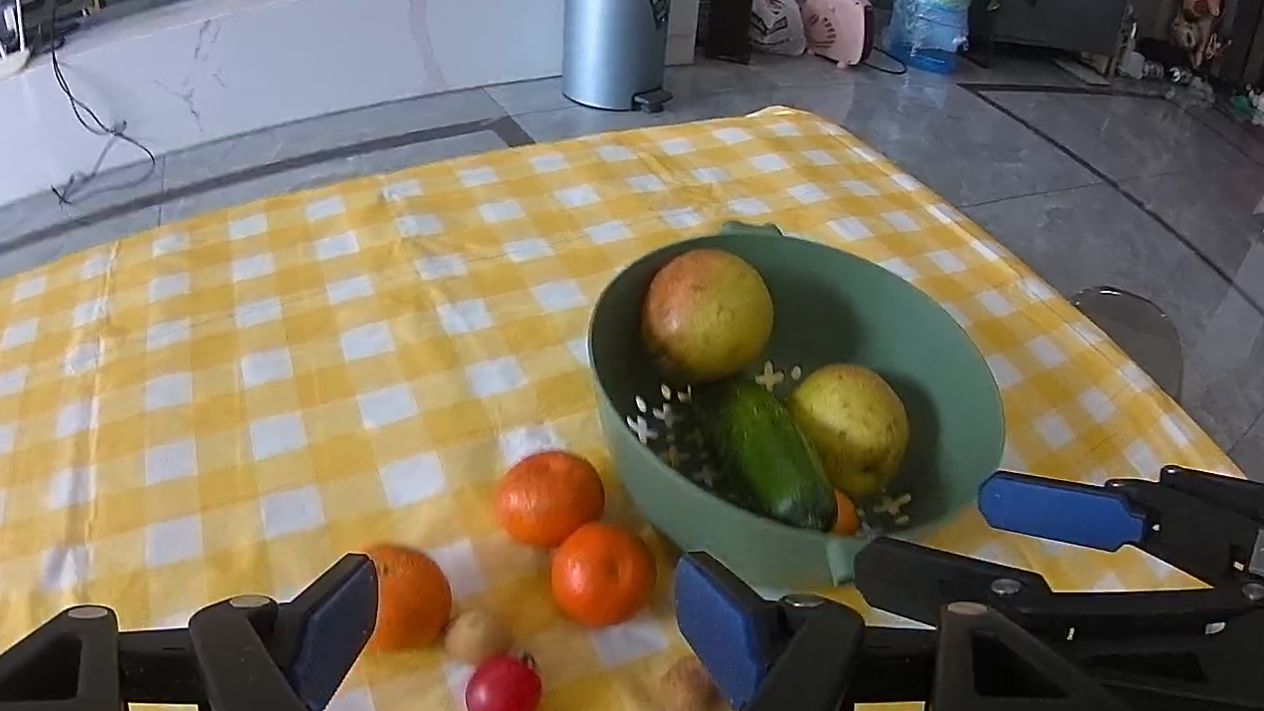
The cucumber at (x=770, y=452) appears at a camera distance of 284 mm.
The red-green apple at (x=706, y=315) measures 65 mm across.
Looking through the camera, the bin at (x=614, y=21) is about 1524 mm away.
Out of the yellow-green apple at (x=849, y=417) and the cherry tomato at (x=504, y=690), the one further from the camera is the yellow-green apple.
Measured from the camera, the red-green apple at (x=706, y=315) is 332 mm away.
